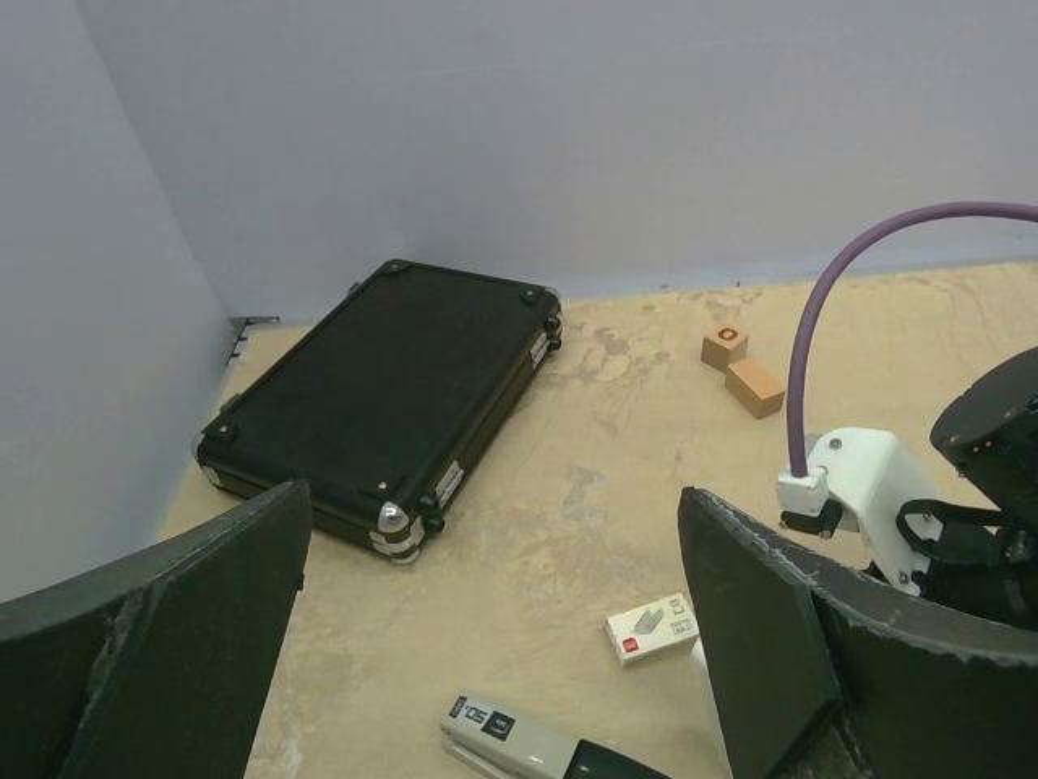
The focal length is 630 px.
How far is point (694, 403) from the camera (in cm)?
56.9
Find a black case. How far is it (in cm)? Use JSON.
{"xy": [383, 406], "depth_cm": 50.9}
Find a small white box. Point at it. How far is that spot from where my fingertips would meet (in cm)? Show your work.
Where the fingertips would meet: at (494, 499), depth: about 14.8 cm
Small white box: at (665, 624), depth: about 40.4 cm
Forward = object depth - fingertip depth = 40.4 - 14.8 = 25.6 cm
Right of the fingertips: about 9.6 cm
Down from the fingertips: about 12.3 cm
Straight-line distance = sqrt(forward^2 + right^2 + down^2) = sqrt(25.6^2 + 9.6^2 + 12.3^2) = 30.0 cm
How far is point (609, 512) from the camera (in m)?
0.49
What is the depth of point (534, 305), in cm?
59.3
